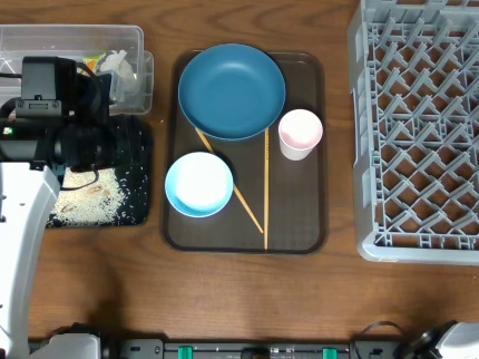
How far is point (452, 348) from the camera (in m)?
0.642
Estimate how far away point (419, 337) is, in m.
0.716
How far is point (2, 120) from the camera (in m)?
0.514
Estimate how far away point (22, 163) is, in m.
0.483
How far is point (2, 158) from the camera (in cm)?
48.5
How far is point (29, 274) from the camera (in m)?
0.463
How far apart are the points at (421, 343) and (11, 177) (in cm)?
58.2
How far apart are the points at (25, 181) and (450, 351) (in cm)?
55.3
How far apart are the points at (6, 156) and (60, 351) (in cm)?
25.8
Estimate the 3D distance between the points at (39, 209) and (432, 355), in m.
0.535
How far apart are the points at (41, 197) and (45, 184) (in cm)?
1.3
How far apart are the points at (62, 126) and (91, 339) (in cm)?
31.1
